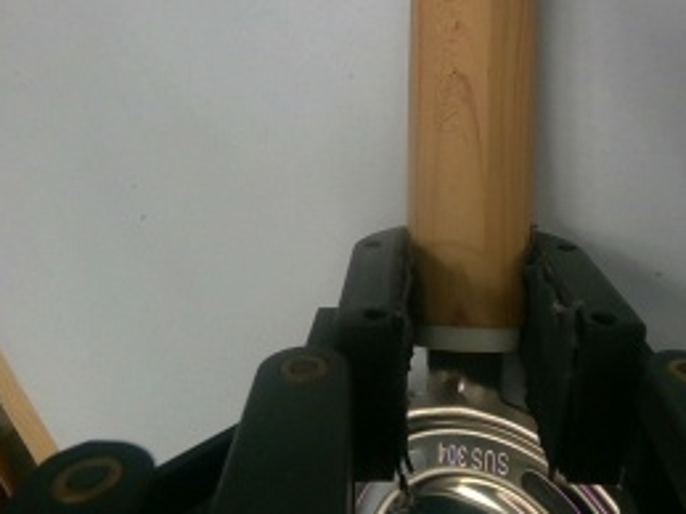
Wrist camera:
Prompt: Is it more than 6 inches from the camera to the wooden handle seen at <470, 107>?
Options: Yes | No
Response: No

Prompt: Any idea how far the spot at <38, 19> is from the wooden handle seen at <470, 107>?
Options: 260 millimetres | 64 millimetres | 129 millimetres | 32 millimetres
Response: 129 millimetres

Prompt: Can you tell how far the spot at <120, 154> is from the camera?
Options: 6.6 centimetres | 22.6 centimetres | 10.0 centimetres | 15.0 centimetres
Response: 15.0 centimetres

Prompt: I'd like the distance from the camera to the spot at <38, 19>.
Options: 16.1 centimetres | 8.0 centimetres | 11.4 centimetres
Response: 16.1 centimetres

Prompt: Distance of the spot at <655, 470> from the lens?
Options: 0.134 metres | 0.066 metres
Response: 0.066 metres

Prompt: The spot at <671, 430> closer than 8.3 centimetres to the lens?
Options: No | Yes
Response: Yes

